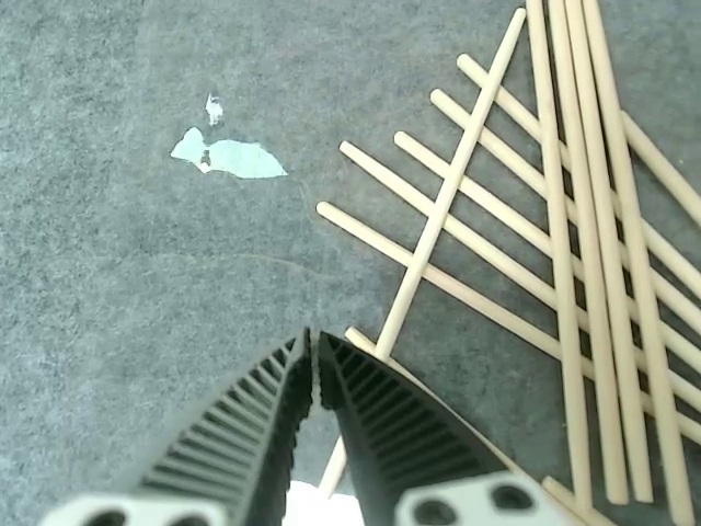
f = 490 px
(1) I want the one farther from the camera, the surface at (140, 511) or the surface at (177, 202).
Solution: the surface at (177, 202)
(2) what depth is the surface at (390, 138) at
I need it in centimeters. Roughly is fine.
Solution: 20 centimetres
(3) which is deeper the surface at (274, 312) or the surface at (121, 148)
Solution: the surface at (121, 148)
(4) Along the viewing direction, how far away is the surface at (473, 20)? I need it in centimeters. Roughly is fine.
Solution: 20 centimetres
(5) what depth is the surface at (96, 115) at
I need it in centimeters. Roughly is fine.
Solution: 23 centimetres
